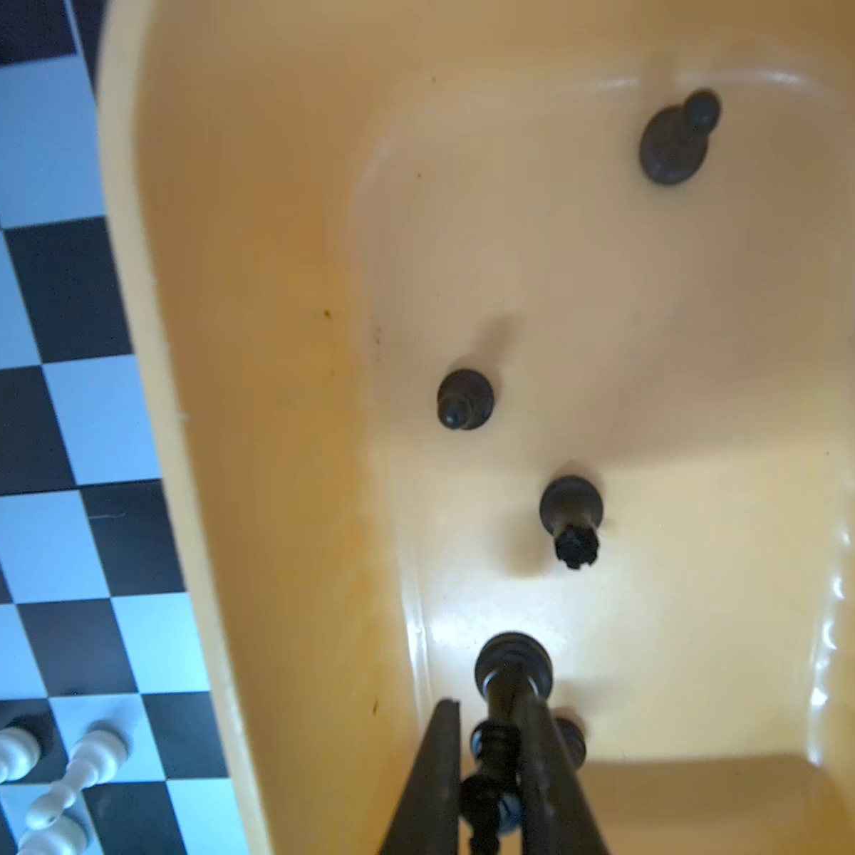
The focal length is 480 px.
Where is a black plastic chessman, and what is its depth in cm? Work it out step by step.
Position in the image: (672, 147)
Edge pixels: (648, 124), (708, 145)
Span in the image = √((708 − 648)² + (145 − 124)²) = 64 px
Physical span ≈ 1.4 cm
Distance from the camera = focal length × physical span / span in the image = 480 × 1.4 / 64 = 10.5 cm
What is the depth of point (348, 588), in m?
0.132
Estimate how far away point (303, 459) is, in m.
0.111
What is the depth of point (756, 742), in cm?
15.5
